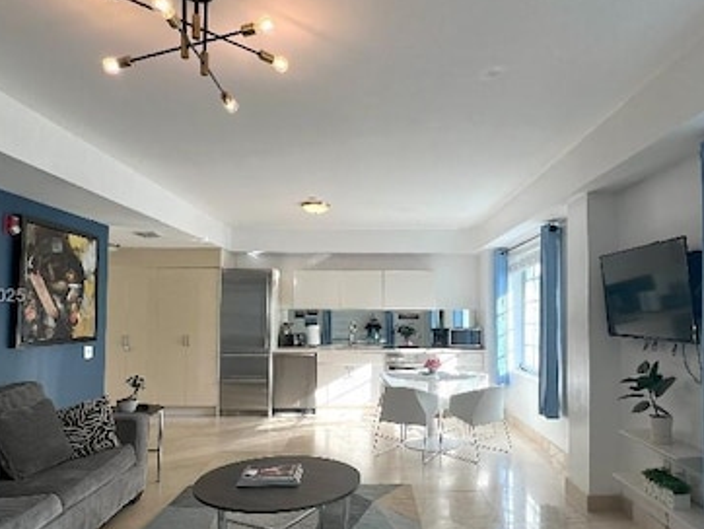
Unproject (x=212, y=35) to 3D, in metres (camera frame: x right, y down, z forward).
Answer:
(-0.58, -0.96, 2.47)

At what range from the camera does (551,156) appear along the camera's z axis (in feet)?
13.5

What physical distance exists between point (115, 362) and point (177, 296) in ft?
3.87

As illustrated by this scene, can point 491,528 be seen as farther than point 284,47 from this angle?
Yes

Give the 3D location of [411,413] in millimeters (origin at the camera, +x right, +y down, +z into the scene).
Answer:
(572, 1407, 5100)

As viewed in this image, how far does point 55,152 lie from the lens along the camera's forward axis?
3.65 meters

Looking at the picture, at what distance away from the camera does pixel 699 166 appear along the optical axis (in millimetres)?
2990

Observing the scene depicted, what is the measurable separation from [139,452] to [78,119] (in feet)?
7.48

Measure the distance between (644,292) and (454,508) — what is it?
2.00 meters

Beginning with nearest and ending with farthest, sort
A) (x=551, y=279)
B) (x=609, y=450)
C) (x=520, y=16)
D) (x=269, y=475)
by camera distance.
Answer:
(x=520, y=16), (x=269, y=475), (x=609, y=450), (x=551, y=279)

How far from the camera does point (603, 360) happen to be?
3783 millimetres

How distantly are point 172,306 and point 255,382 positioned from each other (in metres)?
1.48

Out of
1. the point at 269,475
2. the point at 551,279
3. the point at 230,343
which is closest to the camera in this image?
the point at 269,475

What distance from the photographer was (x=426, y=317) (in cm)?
812

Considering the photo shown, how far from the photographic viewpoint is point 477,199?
5.64 m

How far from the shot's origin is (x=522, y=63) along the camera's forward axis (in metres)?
2.65

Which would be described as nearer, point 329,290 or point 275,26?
point 275,26

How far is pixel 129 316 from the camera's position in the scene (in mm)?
7485

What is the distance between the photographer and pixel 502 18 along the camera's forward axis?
2.27 meters

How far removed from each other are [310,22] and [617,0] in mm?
1213

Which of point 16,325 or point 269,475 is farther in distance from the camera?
point 16,325

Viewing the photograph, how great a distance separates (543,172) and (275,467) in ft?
10.1

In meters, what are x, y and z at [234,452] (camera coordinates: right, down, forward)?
(-1.16, 1.89, 5.54)
